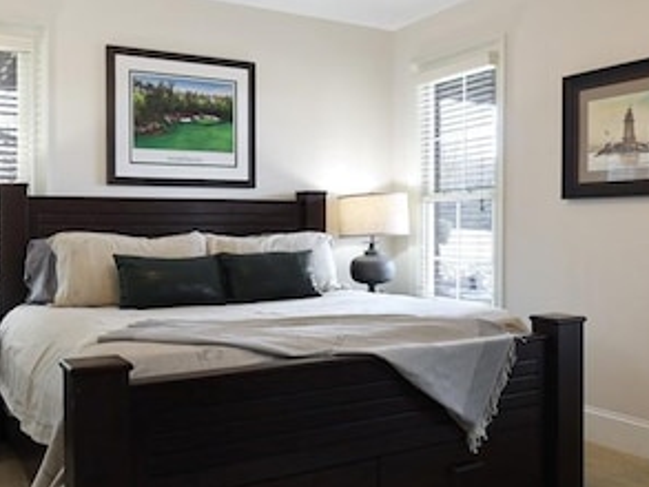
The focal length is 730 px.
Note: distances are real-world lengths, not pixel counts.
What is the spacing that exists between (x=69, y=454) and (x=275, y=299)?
1.88 meters

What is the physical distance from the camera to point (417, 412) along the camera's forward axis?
2.55 meters

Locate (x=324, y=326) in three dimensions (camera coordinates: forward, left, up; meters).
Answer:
(2.67, 0.00, -0.30)

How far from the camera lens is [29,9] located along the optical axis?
4099 mm

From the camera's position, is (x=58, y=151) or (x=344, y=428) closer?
(x=344, y=428)

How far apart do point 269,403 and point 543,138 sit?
2504 millimetres

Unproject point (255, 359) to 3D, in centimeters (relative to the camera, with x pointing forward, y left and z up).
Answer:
(234, 21, -37)

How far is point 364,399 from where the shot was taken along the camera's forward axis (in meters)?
2.44

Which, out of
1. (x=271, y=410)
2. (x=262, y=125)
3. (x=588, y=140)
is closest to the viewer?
(x=271, y=410)

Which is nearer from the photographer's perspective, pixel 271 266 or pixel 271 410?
pixel 271 410

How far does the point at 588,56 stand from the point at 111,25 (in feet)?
8.86

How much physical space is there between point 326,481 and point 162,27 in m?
3.10

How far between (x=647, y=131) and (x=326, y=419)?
2.19m

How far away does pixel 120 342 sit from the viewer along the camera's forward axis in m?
2.38

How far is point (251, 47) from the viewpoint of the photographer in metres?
4.74

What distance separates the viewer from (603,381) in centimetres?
375

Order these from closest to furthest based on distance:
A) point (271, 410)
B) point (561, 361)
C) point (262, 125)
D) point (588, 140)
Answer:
1. point (271, 410)
2. point (561, 361)
3. point (588, 140)
4. point (262, 125)

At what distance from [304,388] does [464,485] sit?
2.57 feet

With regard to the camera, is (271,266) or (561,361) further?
(271,266)

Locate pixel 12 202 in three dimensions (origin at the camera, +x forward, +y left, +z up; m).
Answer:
(3.97, 1.66, 0.22)

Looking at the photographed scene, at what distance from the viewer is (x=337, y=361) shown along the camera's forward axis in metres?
2.41

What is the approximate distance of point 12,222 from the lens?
3968mm

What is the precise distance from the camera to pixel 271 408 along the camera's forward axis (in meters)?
2.28
